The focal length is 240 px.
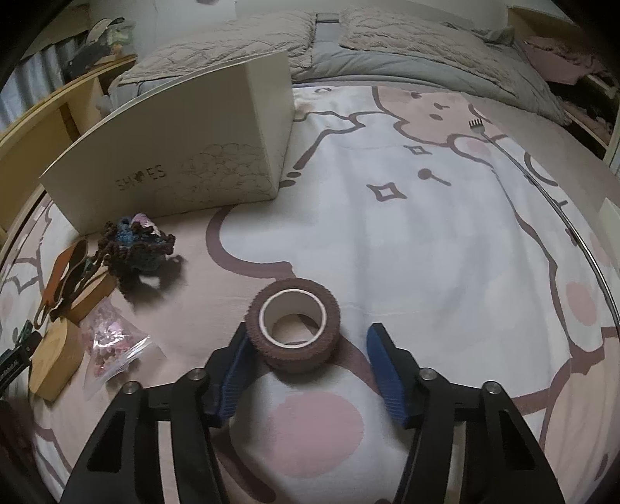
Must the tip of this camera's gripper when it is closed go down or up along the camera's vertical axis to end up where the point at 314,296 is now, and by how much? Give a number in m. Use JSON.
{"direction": "up", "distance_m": 0.023}

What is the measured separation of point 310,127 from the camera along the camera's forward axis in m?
0.270

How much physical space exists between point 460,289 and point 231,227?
0.162 m

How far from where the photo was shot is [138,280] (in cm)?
14.6

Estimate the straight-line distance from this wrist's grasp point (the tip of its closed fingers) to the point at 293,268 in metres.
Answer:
0.040

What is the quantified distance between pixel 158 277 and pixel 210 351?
74 millimetres

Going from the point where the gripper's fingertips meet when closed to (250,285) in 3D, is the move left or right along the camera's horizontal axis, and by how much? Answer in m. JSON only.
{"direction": "left", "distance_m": 0.037}

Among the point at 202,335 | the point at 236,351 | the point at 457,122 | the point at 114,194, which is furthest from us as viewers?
the point at 457,122

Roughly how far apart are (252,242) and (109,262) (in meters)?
0.099

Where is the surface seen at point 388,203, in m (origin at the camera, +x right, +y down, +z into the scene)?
(0.058, -0.048, 0.172)

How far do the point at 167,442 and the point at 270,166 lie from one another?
0.195 m

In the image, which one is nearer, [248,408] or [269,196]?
[248,408]

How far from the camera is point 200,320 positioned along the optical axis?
0.414ft

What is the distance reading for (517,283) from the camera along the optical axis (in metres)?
0.119

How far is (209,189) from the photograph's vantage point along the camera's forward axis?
17.8 cm

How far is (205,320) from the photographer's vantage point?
12.6cm

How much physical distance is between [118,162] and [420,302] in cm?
25.3

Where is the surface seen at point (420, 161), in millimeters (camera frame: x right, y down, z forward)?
(112, -108, 212)

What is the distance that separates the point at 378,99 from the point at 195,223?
35.9 cm

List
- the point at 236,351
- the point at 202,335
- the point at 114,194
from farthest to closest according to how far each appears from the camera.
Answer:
1. the point at 114,194
2. the point at 202,335
3. the point at 236,351

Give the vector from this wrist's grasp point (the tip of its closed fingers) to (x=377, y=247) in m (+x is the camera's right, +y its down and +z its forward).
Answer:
(0.040, -0.048, 0.018)

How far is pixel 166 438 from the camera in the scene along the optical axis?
0.273ft

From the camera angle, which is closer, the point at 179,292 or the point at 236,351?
the point at 236,351

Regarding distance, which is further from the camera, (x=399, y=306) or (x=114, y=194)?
(x=114, y=194)

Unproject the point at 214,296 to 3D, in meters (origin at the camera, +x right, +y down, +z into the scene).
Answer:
(-0.059, 0.018, 0.135)

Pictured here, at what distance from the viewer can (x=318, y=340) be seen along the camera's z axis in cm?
9.5

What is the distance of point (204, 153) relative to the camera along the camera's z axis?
0.151m
